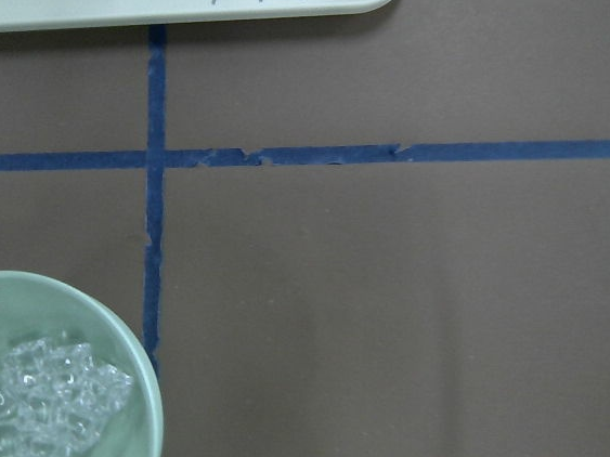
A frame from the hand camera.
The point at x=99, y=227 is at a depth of 0.27 m.
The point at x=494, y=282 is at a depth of 0.26 m.
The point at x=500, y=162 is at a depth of 0.27 m.
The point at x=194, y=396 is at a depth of 0.26 m.
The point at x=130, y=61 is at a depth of 0.28 m.
